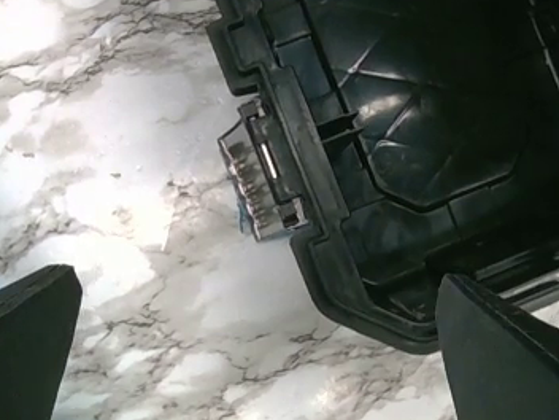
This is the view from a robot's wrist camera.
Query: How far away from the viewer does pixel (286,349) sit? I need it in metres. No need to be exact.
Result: 0.38 metres
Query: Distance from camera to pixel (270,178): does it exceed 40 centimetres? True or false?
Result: false
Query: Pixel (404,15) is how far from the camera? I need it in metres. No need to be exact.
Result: 0.39 metres
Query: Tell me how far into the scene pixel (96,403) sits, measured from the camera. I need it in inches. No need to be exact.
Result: 15 inches
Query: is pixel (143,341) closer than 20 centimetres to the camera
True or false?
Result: false
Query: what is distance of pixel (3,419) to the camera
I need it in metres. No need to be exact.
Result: 0.11 metres
